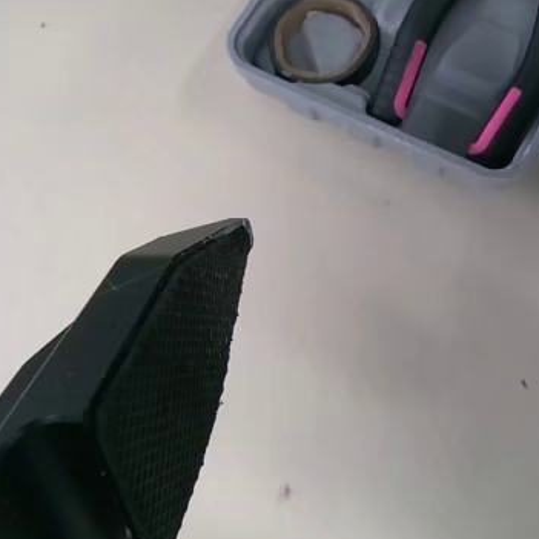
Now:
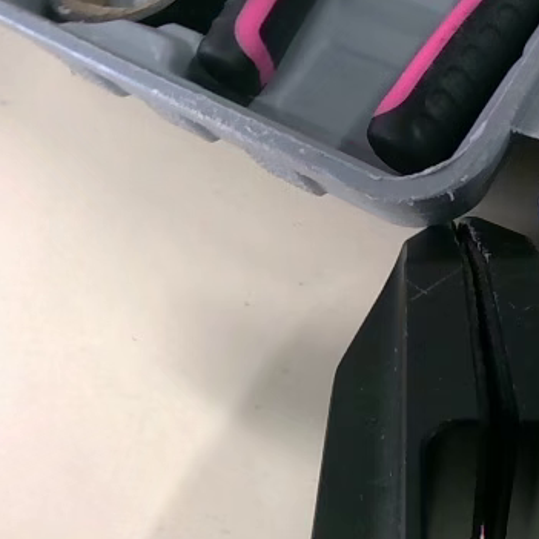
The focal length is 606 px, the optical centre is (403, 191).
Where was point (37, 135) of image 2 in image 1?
[117, 21]
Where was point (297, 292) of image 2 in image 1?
[259, 101]
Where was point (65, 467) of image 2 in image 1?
[146, 170]
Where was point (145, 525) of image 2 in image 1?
[187, 192]
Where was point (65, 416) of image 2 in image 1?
[144, 150]
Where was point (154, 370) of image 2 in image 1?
[189, 132]
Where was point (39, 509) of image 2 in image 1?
[134, 186]
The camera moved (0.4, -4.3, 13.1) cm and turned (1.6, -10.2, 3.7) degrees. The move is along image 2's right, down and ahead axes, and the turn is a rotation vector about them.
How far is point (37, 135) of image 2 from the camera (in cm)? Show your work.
Same point in image 1: (117, 21)
Lens distortion: small
Corrected for the turn = (117, 21) rotated by (-1.6, 10.2, -3.7) degrees = (232, 64)
Shift in x = 232 - 37 = 195 px
Pixels from centre = 232 - 403 = -171 px
Depth = (focal length * move right - pixels from centre * move ahead) / shift = (606 * 0.4 - (-171) * 13.1) / 195 = (242.4 - (-2240.1)) / 195 = 2482.5 / 195 = 12.7 cm
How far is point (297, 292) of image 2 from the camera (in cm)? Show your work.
Same point in image 1: (259, 101)
Lens distortion: small
Corrected for the turn = (259, 101) rotated by (-1.6, 10.2, -3.7) degrees = (365, 126)
Shift in y = 126 - 292 = -166 px
Pixels from centre = 126 - 191 = -65 px
Depth = (focal length * move down - pixels from centre * move ahead) / shift = (606 * (-4.3) - (-65) * 13.1) / (-166) = (-2605.8 - (-851.5)) / (-166) = -1754.3 / (-166) = 10.6 cm
